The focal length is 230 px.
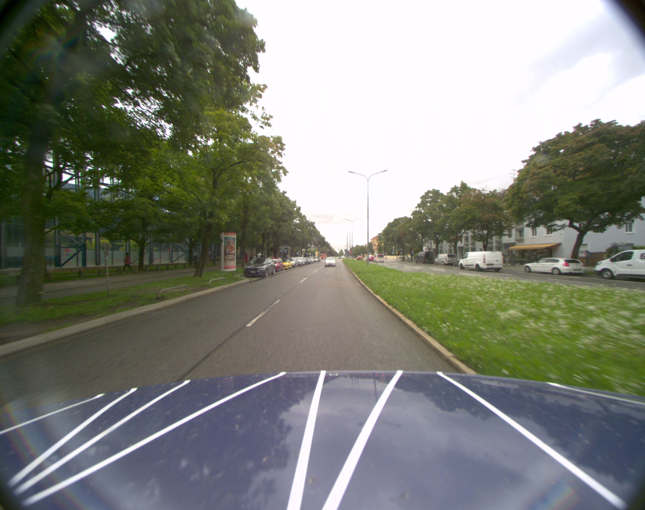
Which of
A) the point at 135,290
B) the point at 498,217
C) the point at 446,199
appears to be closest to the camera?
the point at 135,290

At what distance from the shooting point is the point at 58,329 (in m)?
5.32

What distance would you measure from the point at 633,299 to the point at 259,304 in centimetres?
1103

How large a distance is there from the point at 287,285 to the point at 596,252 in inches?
1515

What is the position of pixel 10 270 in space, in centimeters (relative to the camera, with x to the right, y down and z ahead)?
(-2613, 104, 1886)

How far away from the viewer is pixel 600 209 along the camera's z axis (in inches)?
774

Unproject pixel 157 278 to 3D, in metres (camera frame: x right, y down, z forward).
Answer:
(-11.78, 1.49, 16.02)

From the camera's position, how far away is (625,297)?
657 cm

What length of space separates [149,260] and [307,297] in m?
35.2

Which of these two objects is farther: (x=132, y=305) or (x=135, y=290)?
(x=135, y=290)

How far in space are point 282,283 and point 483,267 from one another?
1924 cm

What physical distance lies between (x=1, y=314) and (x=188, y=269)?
2087 centimetres

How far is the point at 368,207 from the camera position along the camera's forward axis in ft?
77.7

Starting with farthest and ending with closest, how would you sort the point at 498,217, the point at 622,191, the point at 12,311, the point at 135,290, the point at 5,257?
the point at 498,217
the point at 5,257
the point at 622,191
the point at 135,290
the point at 12,311

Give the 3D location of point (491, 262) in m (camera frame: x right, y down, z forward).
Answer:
(15.15, 0.47, 20.50)

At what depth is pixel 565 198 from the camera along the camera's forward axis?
56.6ft

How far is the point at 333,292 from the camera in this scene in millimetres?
10216

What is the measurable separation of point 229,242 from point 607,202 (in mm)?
30207

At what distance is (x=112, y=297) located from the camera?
917 cm

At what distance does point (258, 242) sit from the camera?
45496 mm

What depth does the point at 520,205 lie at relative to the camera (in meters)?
19.8

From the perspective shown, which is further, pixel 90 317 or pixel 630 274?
pixel 630 274
